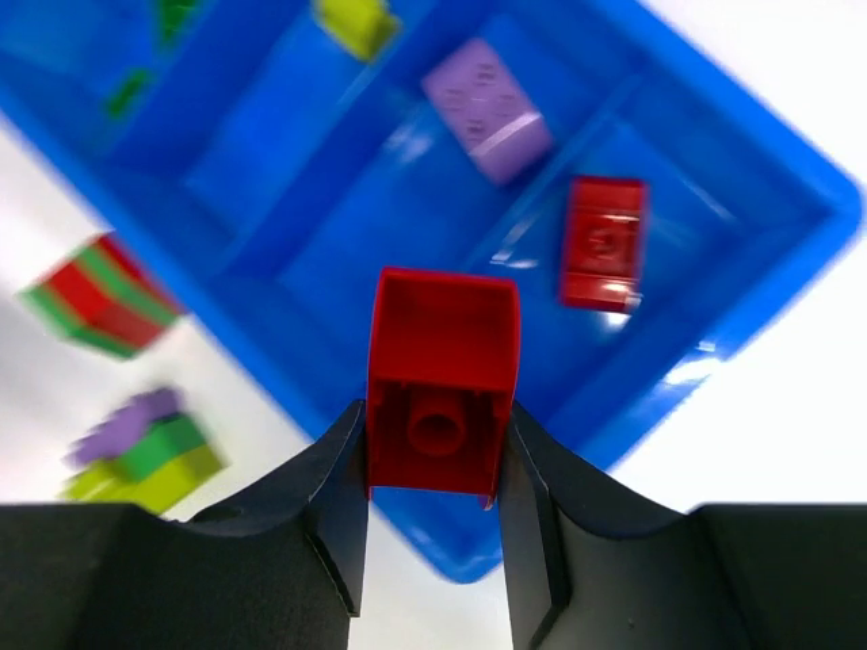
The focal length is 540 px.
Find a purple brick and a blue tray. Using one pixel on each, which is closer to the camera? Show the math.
Purple brick: at (488, 109), depth ≈ 22.9 cm
Blue tray: at (718, 149), depth ≈ 20.7 cm
Comparison: 20.7 < 22.9
Closer to the camera: blue tray
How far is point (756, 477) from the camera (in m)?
0.258
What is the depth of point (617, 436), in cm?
19.6
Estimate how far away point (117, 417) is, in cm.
30.0
